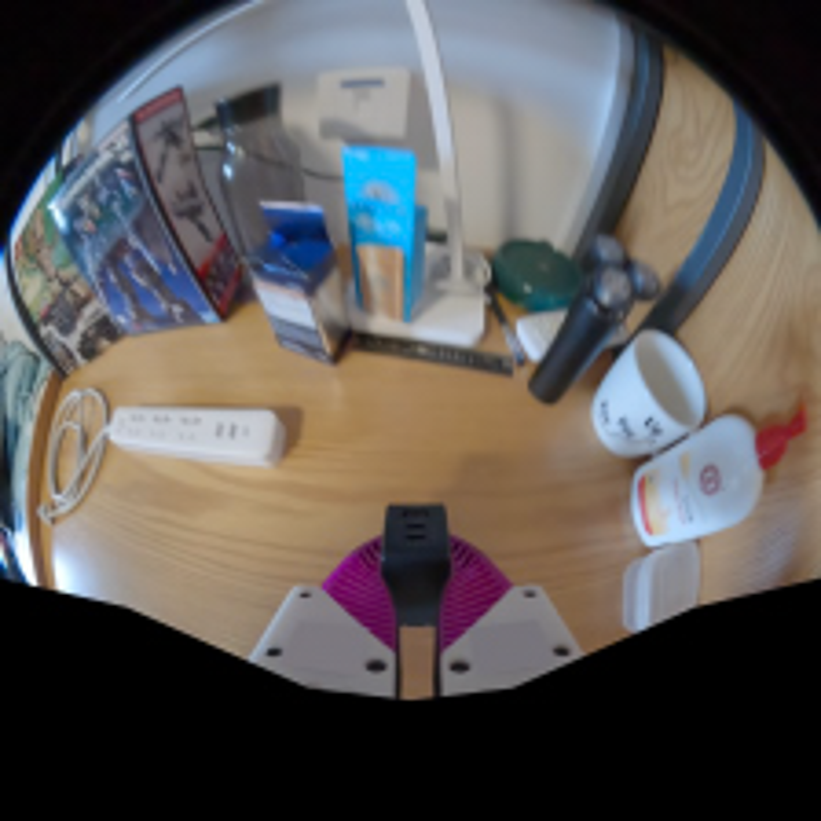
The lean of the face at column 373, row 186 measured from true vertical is 1°.
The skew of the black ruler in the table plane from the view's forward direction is 85°.
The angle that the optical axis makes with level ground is 64°.
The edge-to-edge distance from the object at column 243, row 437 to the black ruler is 10.3 centimetres.
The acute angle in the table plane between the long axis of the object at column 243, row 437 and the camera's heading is 87°.
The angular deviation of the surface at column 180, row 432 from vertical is 89°.
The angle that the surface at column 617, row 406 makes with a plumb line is 3°.
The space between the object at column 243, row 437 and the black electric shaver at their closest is 21.1 centimetres.
